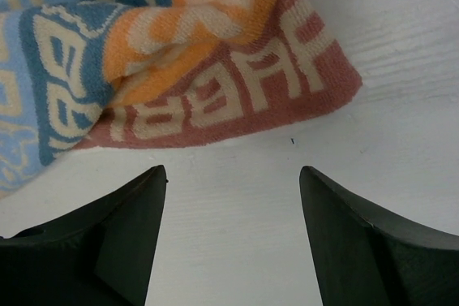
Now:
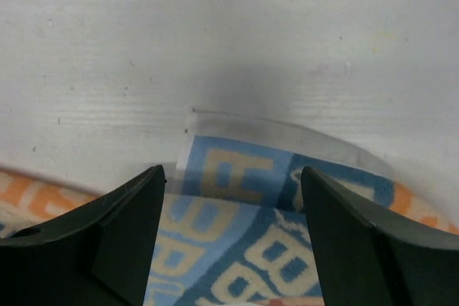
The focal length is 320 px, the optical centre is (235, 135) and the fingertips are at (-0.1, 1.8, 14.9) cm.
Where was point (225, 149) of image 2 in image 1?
out of view
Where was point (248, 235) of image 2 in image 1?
[28, 38]
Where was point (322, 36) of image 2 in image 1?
out of view
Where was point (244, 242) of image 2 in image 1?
[31, 49]
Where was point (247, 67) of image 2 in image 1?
out of view
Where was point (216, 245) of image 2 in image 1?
[14, 61]
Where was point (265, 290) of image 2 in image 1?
[73, 104]
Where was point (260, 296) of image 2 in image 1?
[77, 114]
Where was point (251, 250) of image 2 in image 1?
[44, 59]
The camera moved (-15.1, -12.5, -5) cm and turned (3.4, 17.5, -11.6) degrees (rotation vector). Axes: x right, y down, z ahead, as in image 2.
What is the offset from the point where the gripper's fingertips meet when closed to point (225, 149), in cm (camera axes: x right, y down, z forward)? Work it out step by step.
In image 1: out of view, so can't triangulate
Depth ≈ 19.2 cm
Right of the camera = (x − centre x) × depth / focal length = (225 − 235) × 19.2 / 320 = -0.6 cm
Down from the camera = (y − centre y) × depth / focal length = (149 − 135) × 19.2 / 320 = 0.8 cm
Offset = (right, down, depth) − fingertips = (-0.6, 0.8, 19.2) − (-0.1, 1.8, 14.9) = (-0.5, -1.0, 4.3) cm
Between the fingers? no
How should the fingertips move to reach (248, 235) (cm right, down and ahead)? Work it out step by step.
In image 1: (28, 38)
Lens distortion: small
With the camera's turn undone = (28, 38) rotated by (-3.4, -17.5, 11.6) degrees = (-110, -28)
Disparity in x = -110 − 248 = -358 px
Pixels from centre = -110 − 235 = -345 px
Depth = (focal length × move right − pixels from centre × move ahead) / disparity = (320 × (-15.1) − (-345) × (-5)) / (-358) = (-4832 − 1725) / (-358) = -6557 / (-358) = 18.3 cm
Right of the camera = (x − centre x) × depth / focal length = (248 − 235) × 18.3 / 320 = 0.7 cm
Down from the camera = (y − centre y) × depth / focal length = (235 − 135) × 18.3 / 320 = 5.7 cm
Offset = (right, down, depth) − fingertips = (0.7, 5.7, 18.3) − (-0.1, 1.8, 14.9) = (0.8, 3.9, 3.4) cm
Between the fingers? no
